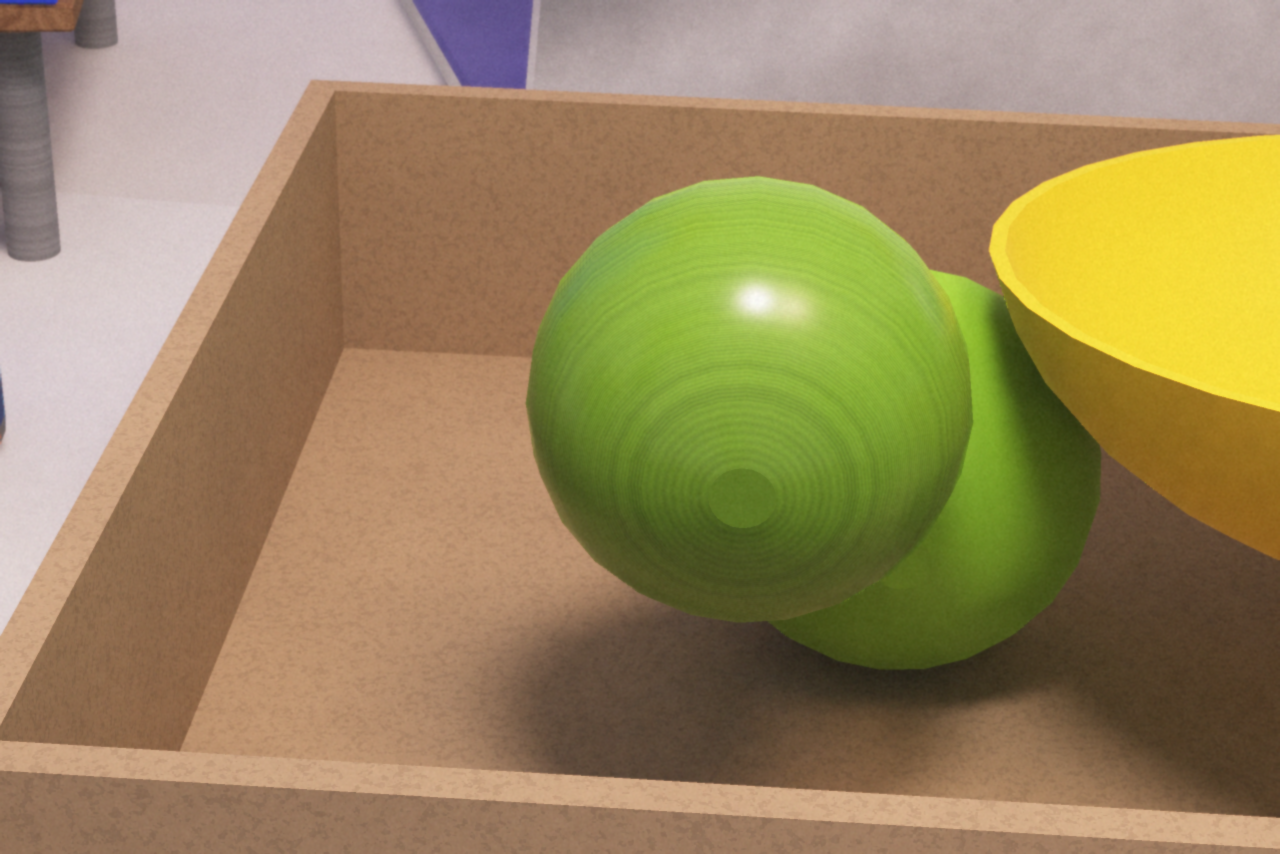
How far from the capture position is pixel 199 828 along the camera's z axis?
366mm

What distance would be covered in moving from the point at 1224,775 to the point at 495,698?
0.148 meters

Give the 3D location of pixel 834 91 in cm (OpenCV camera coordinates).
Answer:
(5.8, -10.0, 73.7)

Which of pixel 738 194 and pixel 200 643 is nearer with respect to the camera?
pixel 738 194

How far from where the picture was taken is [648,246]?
0.420 metres

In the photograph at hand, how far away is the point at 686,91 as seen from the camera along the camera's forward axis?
2.373 ft

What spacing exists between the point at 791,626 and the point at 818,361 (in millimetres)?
109

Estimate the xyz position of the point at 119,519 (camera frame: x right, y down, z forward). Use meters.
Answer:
(-0.092, 0.016, 0.436)

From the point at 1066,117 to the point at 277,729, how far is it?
0.256 m

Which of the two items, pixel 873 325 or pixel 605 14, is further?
pixel 605 14

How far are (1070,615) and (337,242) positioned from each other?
8.49 inches

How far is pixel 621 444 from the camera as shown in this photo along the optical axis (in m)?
0.414

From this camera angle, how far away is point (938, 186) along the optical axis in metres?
0.623

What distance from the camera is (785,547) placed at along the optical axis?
416 mm

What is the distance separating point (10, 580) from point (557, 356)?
187mm

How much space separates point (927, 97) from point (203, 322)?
0.313 meters

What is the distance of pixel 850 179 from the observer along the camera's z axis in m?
0.623

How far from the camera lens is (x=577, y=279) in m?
0.429

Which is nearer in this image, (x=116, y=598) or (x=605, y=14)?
(x=116, y=598)

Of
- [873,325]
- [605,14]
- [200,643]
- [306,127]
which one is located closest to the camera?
[873,325]

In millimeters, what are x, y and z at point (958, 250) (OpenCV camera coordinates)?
(81, -45, 630)

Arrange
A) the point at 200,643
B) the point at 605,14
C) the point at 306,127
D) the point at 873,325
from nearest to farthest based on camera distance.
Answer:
the point at 873,325, the point at 200,643, the point at 306,127, the point at 605,14

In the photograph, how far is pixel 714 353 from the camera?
40.6 centimetres
